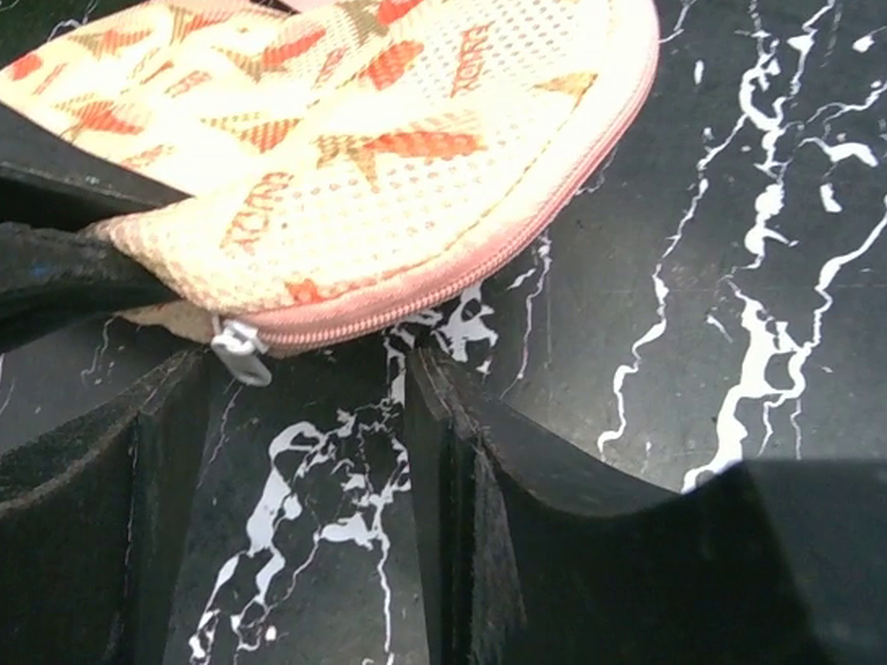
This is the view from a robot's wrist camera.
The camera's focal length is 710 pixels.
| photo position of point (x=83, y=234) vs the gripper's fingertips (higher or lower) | higher |
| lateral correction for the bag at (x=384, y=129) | right |
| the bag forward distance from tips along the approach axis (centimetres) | 3.0 |
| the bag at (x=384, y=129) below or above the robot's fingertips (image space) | above |
